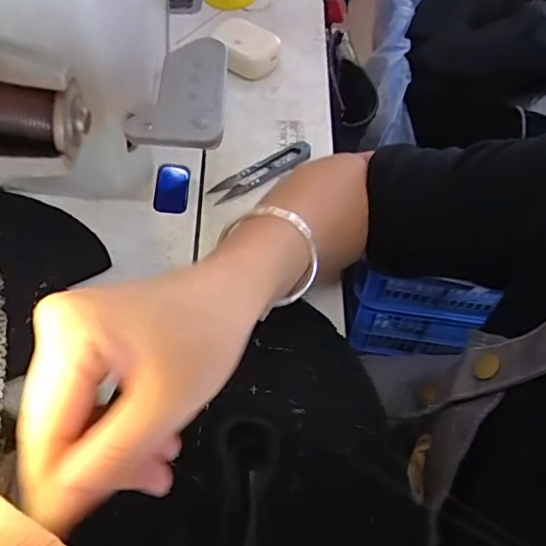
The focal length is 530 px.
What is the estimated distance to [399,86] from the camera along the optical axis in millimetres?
766

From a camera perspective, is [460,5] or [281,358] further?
[460,5]

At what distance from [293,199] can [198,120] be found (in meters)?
0.096

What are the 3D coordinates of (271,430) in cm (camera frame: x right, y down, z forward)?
(-0.1, 9.2, 31.0)

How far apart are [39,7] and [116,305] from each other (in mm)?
201

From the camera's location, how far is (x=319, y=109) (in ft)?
1.705

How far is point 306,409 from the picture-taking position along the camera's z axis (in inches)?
12.58

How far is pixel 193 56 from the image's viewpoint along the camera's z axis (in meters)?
0.419

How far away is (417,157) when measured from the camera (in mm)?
356

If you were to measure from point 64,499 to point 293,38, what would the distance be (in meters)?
0.523

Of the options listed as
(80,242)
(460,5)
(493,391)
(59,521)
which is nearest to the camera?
(59,521)

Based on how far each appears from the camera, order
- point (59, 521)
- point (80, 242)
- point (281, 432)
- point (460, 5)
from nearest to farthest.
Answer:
1. point (59, 521)
2. point (281, 432)
3. point (80, 242)
4. point (460, 5)

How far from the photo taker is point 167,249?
1.420 ft

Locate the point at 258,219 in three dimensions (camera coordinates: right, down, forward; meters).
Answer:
(-0.008, -0.030, 0.293)

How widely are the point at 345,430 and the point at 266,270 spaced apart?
120 mm

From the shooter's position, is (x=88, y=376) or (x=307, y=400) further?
(x=307, y=400)

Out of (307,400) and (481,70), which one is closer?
(307,400)

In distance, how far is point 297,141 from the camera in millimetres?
496

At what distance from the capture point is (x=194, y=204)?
0.453 meters

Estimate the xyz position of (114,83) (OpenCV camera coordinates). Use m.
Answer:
(-0.108, -0.128, 0.359)

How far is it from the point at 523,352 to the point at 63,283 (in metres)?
0.312

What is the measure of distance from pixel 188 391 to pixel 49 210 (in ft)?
0.957

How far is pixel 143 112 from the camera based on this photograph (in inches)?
15.05
